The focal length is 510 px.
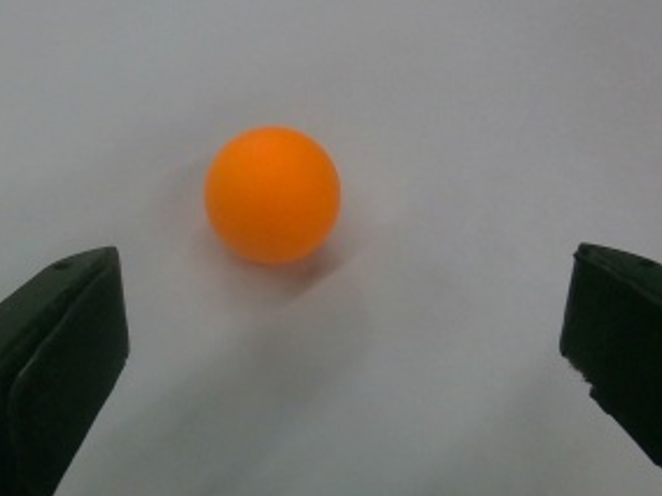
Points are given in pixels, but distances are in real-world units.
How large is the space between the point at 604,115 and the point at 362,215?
0.423 ft

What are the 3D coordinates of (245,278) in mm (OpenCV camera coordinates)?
(-27, 9, 158)

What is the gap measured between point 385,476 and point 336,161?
0.107m

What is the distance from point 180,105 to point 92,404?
0.447ft

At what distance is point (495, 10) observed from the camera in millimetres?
258

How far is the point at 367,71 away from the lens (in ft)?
0.713

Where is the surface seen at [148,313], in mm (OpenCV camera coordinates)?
(-54, 19, 146)

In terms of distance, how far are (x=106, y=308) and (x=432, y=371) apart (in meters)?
0.101

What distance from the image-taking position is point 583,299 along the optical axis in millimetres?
76

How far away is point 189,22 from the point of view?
214mm

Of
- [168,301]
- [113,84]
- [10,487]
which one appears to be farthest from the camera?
[113,84]

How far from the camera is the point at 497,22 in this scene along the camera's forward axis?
0.828ft

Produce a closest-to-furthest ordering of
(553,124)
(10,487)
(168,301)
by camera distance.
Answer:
1. (10,487)
2. (168,301)
3. (553,124)

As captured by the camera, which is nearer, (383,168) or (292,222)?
(292,222)

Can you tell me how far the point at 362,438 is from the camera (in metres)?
0.140

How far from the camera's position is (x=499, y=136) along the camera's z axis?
210 millimetres

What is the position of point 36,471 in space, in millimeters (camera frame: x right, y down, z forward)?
(-39, 30, 65)

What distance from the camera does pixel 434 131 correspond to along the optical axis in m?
0.206

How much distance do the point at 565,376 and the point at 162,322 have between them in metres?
0.123

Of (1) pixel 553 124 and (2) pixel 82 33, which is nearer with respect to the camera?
(2) pixel 82 33

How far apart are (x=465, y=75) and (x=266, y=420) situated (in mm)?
170

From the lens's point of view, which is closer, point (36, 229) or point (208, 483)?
point (208, 483)

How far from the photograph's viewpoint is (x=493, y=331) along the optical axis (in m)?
0.164
